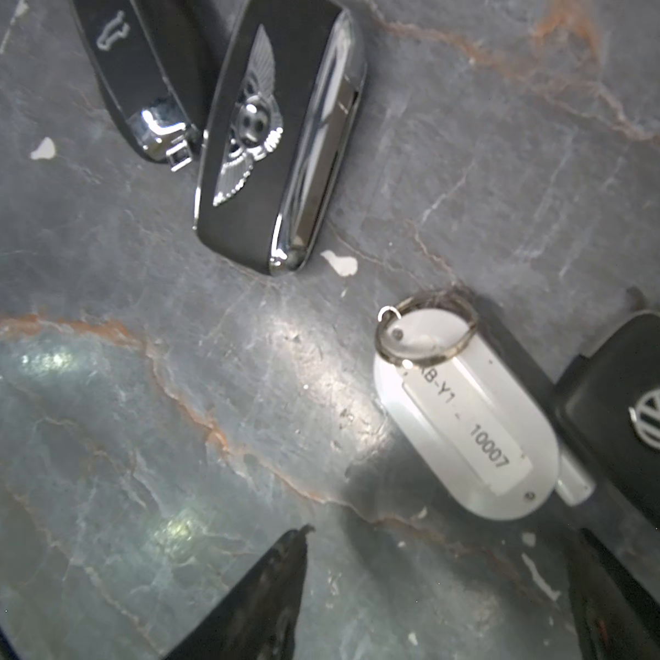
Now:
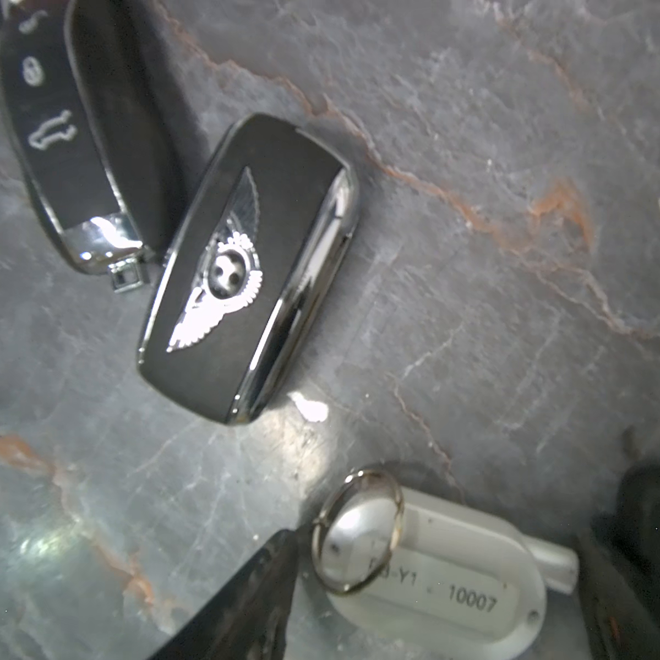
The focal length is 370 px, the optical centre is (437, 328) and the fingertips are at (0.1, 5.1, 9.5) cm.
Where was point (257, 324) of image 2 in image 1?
[282, 167]
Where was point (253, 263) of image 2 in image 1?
[273, 110]
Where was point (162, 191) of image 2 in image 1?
[200, 76]
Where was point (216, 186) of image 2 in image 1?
[237, 48]
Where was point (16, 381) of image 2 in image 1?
[112, 274]
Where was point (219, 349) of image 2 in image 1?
[253, 195]
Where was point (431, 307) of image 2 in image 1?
[443, 150]
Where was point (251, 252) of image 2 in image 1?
[271, 100]
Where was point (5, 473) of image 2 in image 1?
[112, 351]
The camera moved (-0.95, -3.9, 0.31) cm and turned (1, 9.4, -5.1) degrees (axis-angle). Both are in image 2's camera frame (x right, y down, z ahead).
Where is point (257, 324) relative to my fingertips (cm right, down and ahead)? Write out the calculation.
Same point in image 1: (282, 167)
Lens distortion: small
Without the rotation = (282, 167) rotated by (-1, -9.4, 5.1) degrees = (223, 144)
Parallax in y = 144 − 324 = -180 px
Pixels from centre = 144 − 328 = -184 px
Depth = (focal length × move down − pixels from centre × move ahead) ÷ parallax = (370 × (-3.9) − (-184) × 0.31) ÷ (-180) = (-1443 − (-57.04)) ÷ (-180) = -1385.96 ÷ (-180) = 7.7 cm
Right of the camera = (x − centre x) × depth ÷ focal length = (257 − 437) × 7.7 ÷ 370 = -3.7 cm
Down from the camera = (y − centre y) × depth ÷ focal length = (324 − 328) × 7.7 ÷ 370 = -0.1 cm
Offset = (right, down, depth) − fingertips = (-3.7, -0.1, 7.7) − (0.1, 5.1, 9.5) = (-3.8, -5.2, -1.8) cm
Is that point where the fingertips would close? no
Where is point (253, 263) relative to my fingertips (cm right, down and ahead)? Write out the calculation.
Same point in image 1: (273, 110)
Lens distortion: small
Without the rotation = (273, 110) rotated by (-1, -9.4, 5.1) degrees = (219, 82)
Parallax in y = 82 − 263 = -181 px
Pixels from centre = 82 − 328 = -246 px
Depth = (focal length × move down − pixels from centre × move ahead) ÷ parallax = (370 × (-3.9) − (-246) × 0.31) ÷ (-181) = (-1443 − (-76.26)) ÷ (-181) = -1366.74 ÷ (-181) = 7.6 cm
Right of the camera = (x − centre x) × depth ÷ focal length = (253 − 437) × 7.6 ÷ 370 = -3.8 cm
Down from the camera = (y − centre y) × depth ÷ focal length = (263 − 328) × 7.6 ÷ 370 = -1.3 cm
Offset = (right, down, depth) − fingertips = (-3.8, -1.3, 7.6) − (0.1, 5.1, 9.5) = (-3.9, -6.4, -1.9) cm
Is that point where the fingertips would close? no
